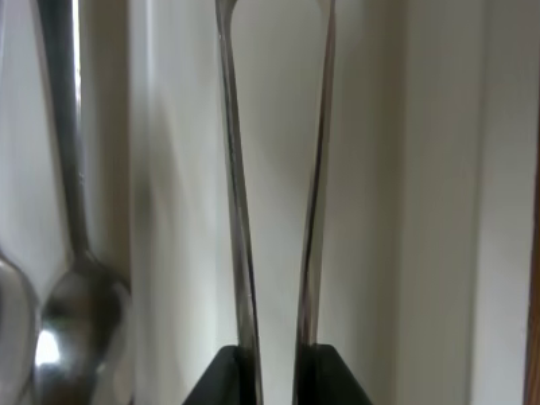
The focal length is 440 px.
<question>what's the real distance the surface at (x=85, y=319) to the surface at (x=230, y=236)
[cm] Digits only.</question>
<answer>6.3</answer>
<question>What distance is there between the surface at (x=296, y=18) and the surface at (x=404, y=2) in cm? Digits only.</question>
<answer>4.1</answer>
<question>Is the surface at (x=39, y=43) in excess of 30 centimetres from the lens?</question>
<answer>No</answer>
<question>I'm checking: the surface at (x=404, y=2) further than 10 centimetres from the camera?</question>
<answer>Yes</answer>
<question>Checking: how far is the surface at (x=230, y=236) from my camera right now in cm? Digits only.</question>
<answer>17.5</answer>
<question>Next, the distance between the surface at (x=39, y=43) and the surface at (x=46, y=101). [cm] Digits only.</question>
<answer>2.2</answer>
